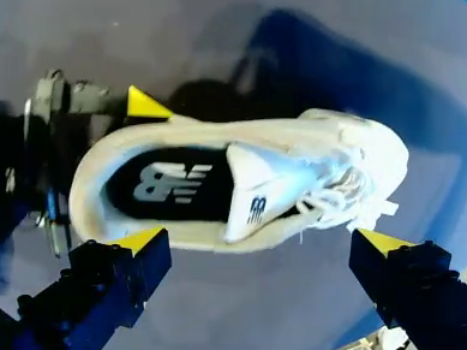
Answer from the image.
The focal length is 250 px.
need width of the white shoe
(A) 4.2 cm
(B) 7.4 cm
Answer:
B
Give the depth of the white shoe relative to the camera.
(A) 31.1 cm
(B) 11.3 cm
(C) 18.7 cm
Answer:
C
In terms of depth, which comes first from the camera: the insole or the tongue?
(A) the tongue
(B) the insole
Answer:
A
